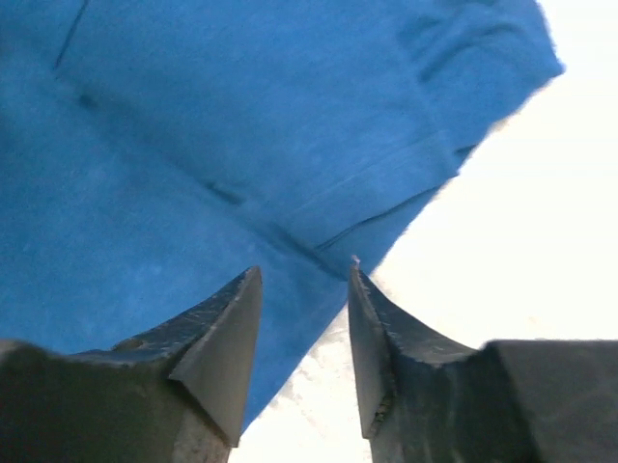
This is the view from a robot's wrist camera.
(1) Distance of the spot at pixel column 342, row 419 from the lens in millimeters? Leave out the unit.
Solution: 228
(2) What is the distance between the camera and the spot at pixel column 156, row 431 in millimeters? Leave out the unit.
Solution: 61
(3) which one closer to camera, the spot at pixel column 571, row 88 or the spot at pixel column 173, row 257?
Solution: spot at pixel column 173, row 257
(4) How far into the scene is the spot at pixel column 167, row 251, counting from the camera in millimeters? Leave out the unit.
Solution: 189
